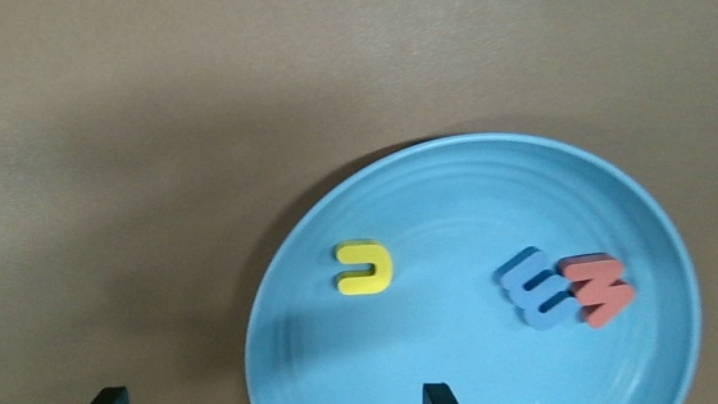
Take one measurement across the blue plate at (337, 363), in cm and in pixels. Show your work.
Actual size: about 19.2 cm
Edges: (247, 361), (694, 276)
Size in pixels = sqrt((694 - 247)^2 + (361 - 276)^2) = 455 px
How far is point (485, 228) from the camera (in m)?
0.224
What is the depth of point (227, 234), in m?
0.226
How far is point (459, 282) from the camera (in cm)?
23.0
